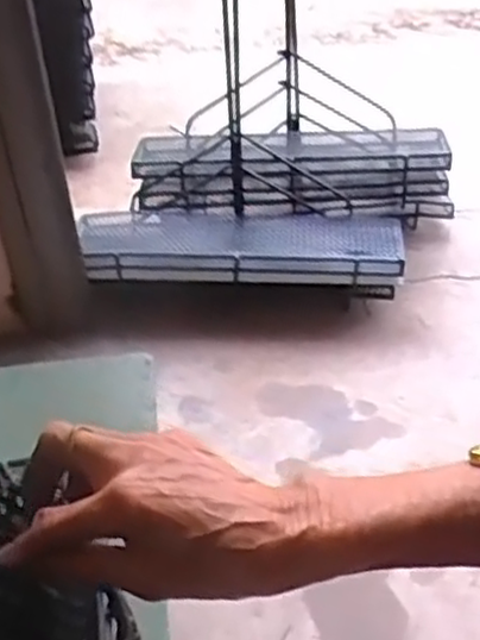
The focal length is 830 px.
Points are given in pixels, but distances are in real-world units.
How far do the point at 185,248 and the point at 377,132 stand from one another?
20.18 inches

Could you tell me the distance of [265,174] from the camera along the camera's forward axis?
166.0 cm

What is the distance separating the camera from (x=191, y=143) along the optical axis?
1755mm

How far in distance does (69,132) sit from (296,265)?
0.83 metres

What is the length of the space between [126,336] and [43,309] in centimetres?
18.0

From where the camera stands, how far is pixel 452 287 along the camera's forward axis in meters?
1.63

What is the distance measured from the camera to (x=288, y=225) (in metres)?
1.63

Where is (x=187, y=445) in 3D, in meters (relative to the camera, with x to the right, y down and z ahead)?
(-0.025, 0.060, 0.398)

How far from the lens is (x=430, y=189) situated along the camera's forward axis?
1.69 metres

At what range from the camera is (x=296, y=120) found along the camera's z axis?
1.80 m

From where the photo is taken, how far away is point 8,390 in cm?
63.6

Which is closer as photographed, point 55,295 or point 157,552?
point 157,552

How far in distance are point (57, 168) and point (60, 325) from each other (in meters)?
0.32

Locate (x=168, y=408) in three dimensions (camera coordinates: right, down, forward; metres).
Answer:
(-0.125, 0.154, 1.437)

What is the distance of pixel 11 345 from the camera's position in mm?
1568

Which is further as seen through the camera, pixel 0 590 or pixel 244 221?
pixel 244 221

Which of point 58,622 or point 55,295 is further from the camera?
point 55,295

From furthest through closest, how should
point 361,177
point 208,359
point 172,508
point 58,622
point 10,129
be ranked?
point 361,177, point 208,359, point 10,129, point 58,622, point 172,508

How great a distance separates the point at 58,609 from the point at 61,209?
45.01 inches

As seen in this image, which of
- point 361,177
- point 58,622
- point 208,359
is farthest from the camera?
point 361,177

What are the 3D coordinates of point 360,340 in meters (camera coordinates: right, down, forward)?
(0.230, 0.040, 1.571)

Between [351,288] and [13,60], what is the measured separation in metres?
0.70

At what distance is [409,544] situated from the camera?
381mm
